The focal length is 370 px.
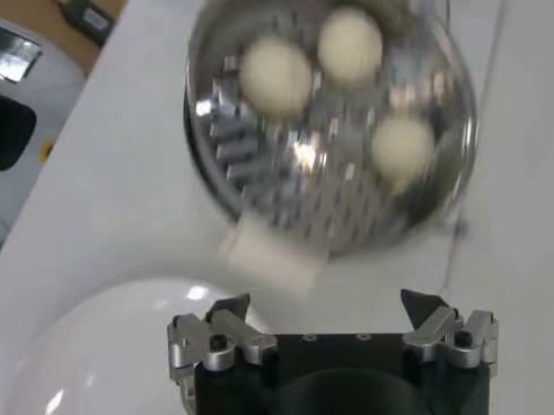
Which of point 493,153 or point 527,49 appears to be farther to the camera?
point 527,49

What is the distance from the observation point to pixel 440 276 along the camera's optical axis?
0.57 meters

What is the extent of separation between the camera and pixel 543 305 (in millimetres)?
564

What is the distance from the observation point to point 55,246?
18.34 inches

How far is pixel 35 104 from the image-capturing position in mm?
951

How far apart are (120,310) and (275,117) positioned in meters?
0.29

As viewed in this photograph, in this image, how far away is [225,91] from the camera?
0.39 meters

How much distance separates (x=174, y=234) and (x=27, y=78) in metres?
0.75

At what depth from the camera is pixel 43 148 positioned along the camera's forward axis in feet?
3.07

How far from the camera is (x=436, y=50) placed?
0.39 metres

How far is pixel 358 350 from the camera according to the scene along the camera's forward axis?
15.2 centimetres

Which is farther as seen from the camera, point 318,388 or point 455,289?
point 455,289

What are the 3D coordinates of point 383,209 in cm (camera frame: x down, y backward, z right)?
(0.2, -40.9, 11.9)

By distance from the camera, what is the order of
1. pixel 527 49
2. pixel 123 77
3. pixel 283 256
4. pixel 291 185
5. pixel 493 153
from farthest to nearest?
pixel 527 49, pixel 493 153, pixel 123 77, pixel 291 185, pixel 283 256

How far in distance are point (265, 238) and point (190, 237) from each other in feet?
0.70

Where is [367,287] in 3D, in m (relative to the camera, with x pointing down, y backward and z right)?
(0.118, -0.542, 0.135)

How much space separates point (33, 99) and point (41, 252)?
0.66 metres

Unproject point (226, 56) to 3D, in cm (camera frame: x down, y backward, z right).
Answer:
(-15.8, -40.0, -5.2)

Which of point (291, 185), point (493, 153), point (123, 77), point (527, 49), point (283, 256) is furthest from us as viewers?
point (527, 49)

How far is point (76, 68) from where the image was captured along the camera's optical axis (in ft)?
3.30

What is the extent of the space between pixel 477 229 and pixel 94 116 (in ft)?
1.90

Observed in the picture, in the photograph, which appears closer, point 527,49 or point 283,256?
point 283,256

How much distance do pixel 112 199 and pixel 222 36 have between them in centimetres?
24.4
